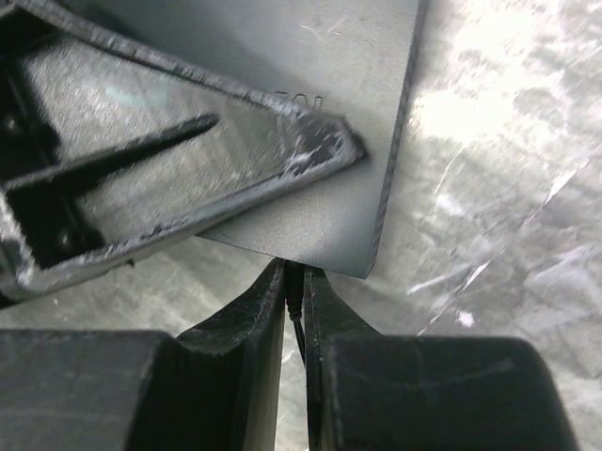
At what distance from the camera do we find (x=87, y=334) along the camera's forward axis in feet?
0.11

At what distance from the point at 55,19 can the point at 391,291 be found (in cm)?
13.0

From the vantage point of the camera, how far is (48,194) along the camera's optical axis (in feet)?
0.29

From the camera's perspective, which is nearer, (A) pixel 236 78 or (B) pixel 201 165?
(B) pixel 201 165

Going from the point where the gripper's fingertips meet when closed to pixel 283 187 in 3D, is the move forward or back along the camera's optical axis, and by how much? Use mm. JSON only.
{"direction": "back", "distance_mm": 56}

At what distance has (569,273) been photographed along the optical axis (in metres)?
0.12

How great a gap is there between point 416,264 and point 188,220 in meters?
0.09

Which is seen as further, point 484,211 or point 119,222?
point 484,211

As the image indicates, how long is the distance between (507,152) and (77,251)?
0.13 metres

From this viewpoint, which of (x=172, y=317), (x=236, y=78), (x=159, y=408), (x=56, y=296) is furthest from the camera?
(x=56, y=296)

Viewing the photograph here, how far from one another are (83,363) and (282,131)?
0.233ft

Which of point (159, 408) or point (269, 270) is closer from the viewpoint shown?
point (159, 408)

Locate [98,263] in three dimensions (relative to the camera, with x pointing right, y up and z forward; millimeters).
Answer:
(-48, -9, 83)

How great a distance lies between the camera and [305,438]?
6.3 centimetres

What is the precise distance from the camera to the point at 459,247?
0.13 metres

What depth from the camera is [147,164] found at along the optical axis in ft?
0.30

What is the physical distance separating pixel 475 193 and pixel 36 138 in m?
0.13

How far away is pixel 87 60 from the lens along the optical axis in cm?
9.1

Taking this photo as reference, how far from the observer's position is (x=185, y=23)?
0.368ft

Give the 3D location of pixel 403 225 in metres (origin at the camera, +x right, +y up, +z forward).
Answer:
(0.035, -0.001, 0.138)

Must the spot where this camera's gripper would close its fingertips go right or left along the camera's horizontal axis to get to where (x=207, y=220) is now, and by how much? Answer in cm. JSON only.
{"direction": "left", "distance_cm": 2.0}

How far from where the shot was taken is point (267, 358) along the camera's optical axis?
7.0 centimetres

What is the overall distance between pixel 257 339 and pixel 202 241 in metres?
0.10

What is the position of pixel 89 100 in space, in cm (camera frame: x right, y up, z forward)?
(-5.4, 3.1, 9.1)

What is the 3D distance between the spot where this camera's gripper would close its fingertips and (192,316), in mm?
61

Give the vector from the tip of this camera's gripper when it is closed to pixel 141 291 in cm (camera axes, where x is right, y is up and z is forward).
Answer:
(-7.7, -1.5, 3.3)

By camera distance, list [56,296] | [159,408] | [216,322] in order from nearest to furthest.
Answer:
[159,408] → [216,322] → [56,296]
